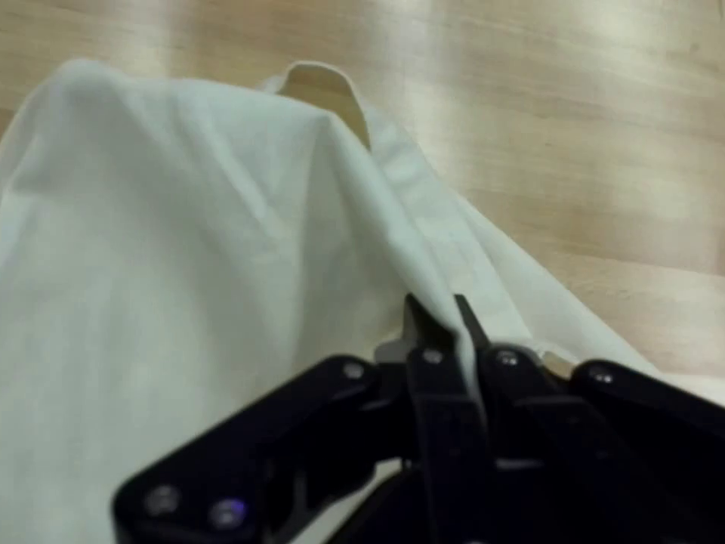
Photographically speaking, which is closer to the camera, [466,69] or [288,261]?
[288,261]

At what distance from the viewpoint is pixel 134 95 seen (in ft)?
0.64

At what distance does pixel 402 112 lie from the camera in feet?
0.89

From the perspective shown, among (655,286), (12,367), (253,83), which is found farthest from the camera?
(655,286)

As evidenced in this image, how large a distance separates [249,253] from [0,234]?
0.291 feet

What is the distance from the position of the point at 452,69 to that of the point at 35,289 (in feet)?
0.71

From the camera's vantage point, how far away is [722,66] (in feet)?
1.07

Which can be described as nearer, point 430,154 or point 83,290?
point 83,290

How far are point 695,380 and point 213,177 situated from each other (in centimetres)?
24.0

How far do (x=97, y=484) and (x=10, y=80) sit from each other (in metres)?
0.17

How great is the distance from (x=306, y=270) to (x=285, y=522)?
11.8cm

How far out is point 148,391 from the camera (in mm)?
209

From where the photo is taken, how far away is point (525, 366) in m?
0.12

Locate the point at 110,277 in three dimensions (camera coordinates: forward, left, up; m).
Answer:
(0.210, 0.097, -0.002)

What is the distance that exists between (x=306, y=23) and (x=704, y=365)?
0.835ft

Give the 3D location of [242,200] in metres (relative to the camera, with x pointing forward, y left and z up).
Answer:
(0.202, 0.044, 0.026)

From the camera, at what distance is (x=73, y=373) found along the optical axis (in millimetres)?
202

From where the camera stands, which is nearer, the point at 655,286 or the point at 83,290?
the point at 83,290

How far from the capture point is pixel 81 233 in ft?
0.68

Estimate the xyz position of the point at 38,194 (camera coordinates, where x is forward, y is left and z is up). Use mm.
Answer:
(200, 120, 29)

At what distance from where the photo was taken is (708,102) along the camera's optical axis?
1.038 feet

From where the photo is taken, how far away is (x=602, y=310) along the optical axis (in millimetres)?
268

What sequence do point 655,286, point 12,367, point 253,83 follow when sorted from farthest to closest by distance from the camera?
1. point 655,286
2. point 253,83
3. point 12,367
